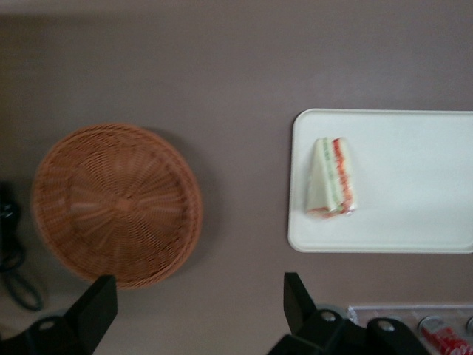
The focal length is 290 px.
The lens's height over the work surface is 21 inches.
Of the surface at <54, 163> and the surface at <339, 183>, the surface at <339, 183> is higher.
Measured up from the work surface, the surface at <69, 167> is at 1 inch.
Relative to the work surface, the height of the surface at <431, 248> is 0 inches.
